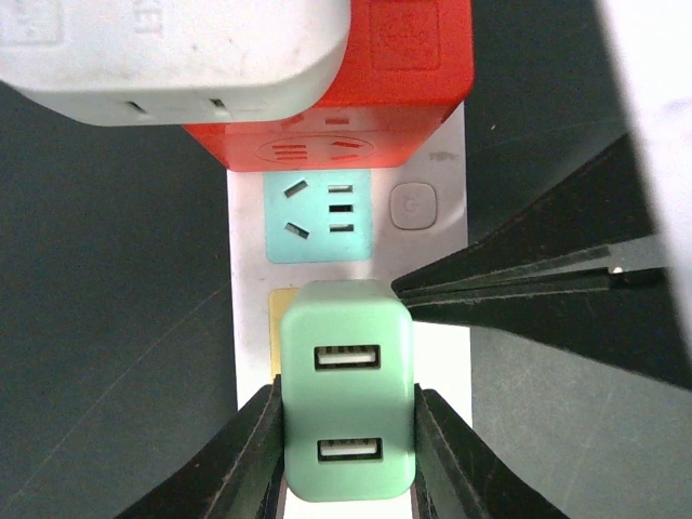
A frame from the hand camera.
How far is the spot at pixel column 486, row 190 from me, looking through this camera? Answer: About 16.9 cm
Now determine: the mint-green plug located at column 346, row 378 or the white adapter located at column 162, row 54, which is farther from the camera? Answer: The mint-green plug
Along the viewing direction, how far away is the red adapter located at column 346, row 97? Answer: About 7.6 cm
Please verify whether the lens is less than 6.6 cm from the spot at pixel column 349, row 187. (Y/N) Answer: N
